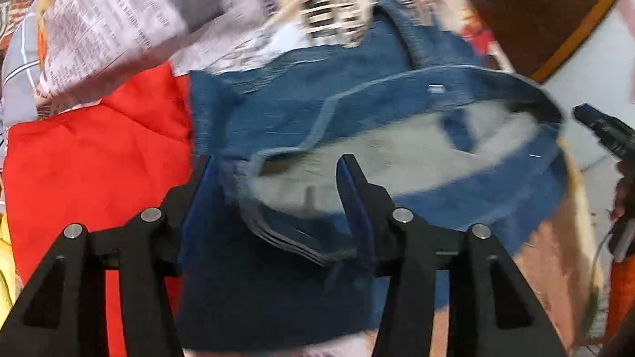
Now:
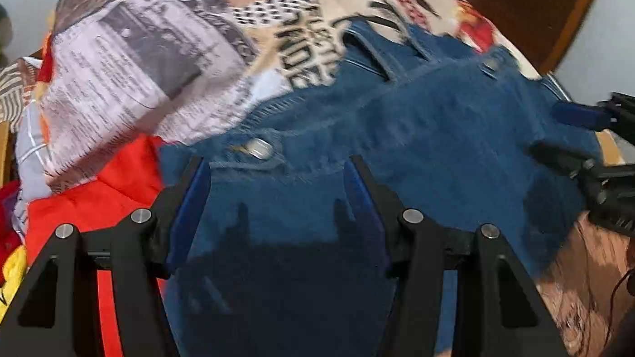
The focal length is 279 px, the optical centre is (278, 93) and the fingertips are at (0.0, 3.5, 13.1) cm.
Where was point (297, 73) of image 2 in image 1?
[318, 31]
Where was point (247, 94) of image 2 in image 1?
[266, 42]
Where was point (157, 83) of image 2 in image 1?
[179, 13]
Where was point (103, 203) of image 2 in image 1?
[109, 130]
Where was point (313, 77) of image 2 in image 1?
[334, 39]
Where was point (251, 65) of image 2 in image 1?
[273, 15]
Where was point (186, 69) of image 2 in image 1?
[210, 5]
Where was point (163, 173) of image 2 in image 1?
[190, 104]
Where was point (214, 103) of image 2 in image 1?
[230, 45]
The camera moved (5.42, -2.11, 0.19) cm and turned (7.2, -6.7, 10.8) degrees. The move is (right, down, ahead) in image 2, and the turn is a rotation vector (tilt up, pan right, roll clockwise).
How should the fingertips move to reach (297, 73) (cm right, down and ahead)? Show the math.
In image 1: (318, 31)
Lens distortion: small
With the camera's turn undone = (318, 31) rotated by (-7.2, 6.7, -10.8) degrees = (341, 56)
Shift in x = 341 − 297 = 44 px
Pixels from centre = 341 − 278 = 63 px
Depth = (focal length × move right − pixels from centre × move ahead) ÷ shift = (279 × 5.42 − 63 × 0.19) ÷ 44 = (1512.18 − 11.97) ÷ 44 = 1500.21 ÷ 44 = 34.1 cm
Right of the camera = (x − centre x) × depth ÷ focal length = (297 − 278) × 34.1 ÷ 279 = 2.3 cm
Down from the camera = (y − centre y) × depth ÷ focal length = (73 − 93) × 34.1 ÷ 279 = -2.4 cm
Offset = (right, down, depth) − fingertips = (2.3, -2.4, 34.1) − (0.0, 3.5, 13.1) = (2.3, -5.9, 21.0) cm
Would the fingertips close on that exact spot? no
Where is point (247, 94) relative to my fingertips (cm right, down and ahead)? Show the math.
In image 1: (266, 42)
Lens distortion: small
With the camera's turn undone = (266, 42) rotated by (-7.2, 6.7, -10.8) degrees = (293, 77)
Shift in x = 293 − 247 = 46 px
Pixels from centre = 293 − 278 = 15 px
Depth = (focal length × move right − pixels from centre × move ahead) ÷ shift = (279 × 5.42 − 15 × 0.19) ÷ 46 = (1512.18 − 2.85) ÷ 46 = 1509.33 ÷ 46 = 32.8 cm
Right of the camera = (x − centre x) × depth ÷ focal length = (247 − 278) × 32.8 ÷ 279 = -3.6 cm
Down from the camera = (y − centre y) × depth ÷ focal length = (94 − 93) × 32.8 ÷ 279 = 0.1 cm
Offset = (right, down, depth) − fingertips = (-3.6, 0.1, 32.8) − (0.0, 3.5, 13.1) = (-3.6, -3.4, 19.7) cm
Would the fingertips close on that exact spot? no
